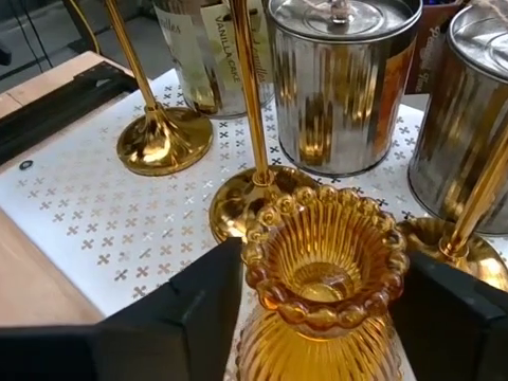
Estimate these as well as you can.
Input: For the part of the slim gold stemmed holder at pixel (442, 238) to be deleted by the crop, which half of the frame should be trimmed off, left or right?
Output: right
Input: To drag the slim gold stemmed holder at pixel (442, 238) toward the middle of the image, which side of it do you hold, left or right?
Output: left
